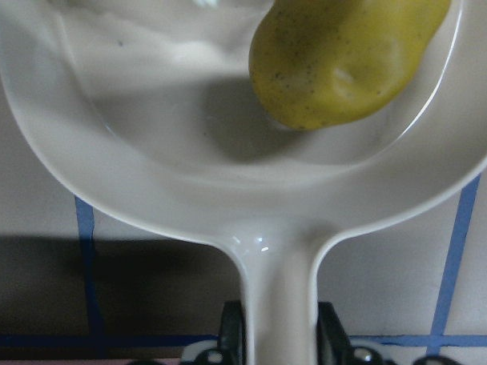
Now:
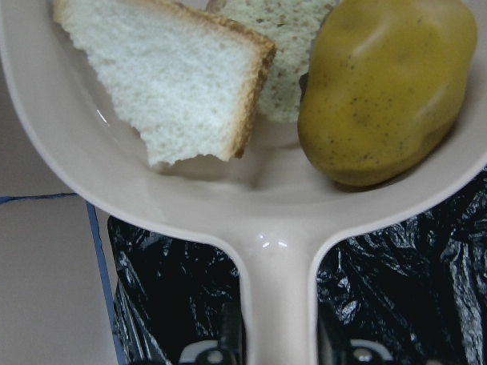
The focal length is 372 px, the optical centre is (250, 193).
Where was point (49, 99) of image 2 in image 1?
out of view
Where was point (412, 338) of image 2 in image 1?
out of view
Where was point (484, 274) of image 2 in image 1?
out of view
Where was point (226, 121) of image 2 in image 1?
out of view
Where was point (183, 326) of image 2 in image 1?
out of view
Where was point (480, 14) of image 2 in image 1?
out of view
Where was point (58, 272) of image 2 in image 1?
out of view
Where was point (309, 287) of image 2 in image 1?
moved
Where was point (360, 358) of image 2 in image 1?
on the gripper
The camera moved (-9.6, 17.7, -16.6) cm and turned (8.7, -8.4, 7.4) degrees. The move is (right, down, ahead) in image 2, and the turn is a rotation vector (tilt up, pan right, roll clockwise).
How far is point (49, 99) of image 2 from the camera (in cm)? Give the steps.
In image 1: out of view, so can't triangulate
Depth: about 18.4 cm
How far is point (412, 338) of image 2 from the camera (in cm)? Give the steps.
In image 1: out of view, so can't triangulate
Depth: about 35.6 cm
